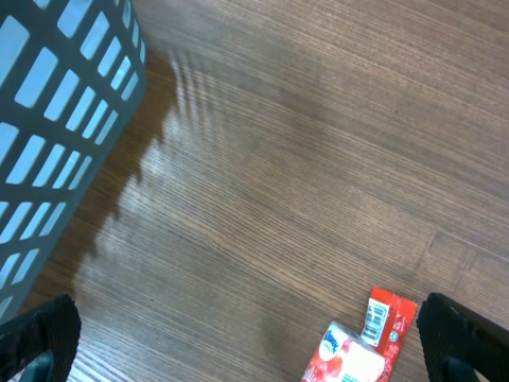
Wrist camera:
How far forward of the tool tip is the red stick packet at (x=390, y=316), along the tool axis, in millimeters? 128 mm
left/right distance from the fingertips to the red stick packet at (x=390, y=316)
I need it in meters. 0.110 m to the right
